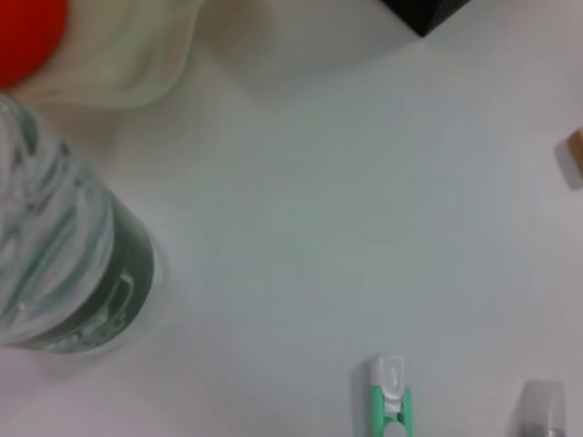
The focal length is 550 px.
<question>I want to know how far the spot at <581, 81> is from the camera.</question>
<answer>0.269 metres.</answer>
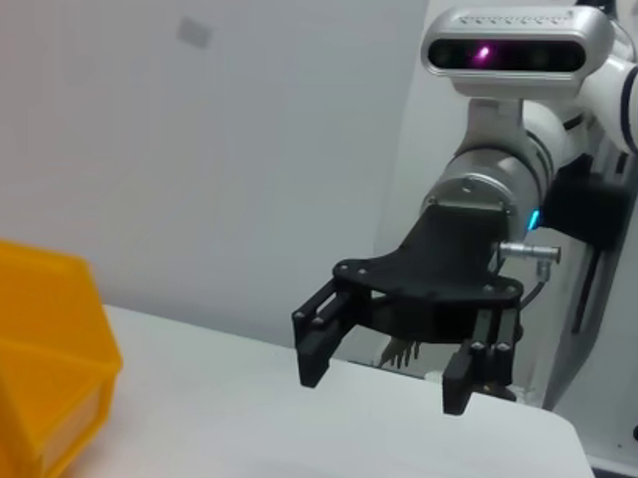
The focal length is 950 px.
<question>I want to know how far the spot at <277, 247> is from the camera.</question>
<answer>0.886 metres.</answer>
